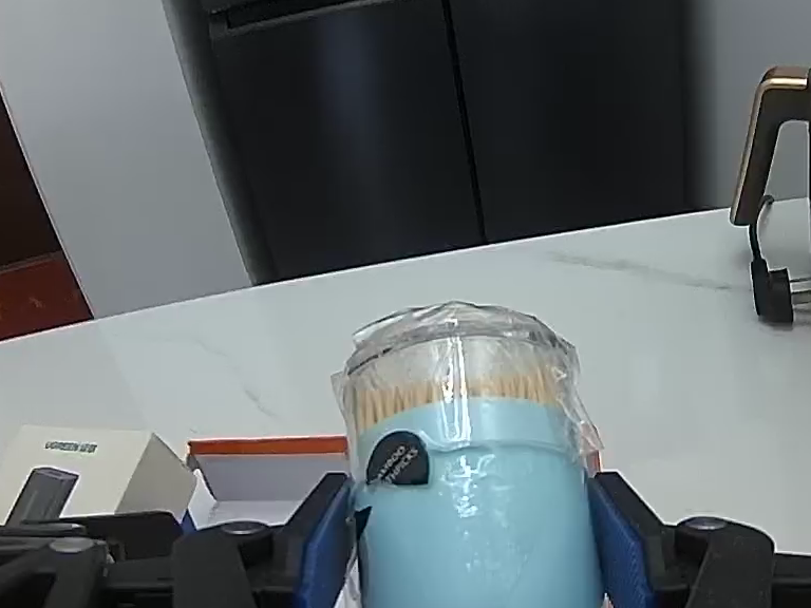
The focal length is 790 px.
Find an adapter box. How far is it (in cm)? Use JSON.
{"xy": [82, 472], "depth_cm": 18.9}
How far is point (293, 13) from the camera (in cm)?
122.0
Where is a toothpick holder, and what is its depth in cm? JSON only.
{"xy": [478, 567], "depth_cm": 11.1}
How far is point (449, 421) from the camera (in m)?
0.123
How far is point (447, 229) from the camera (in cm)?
146.5
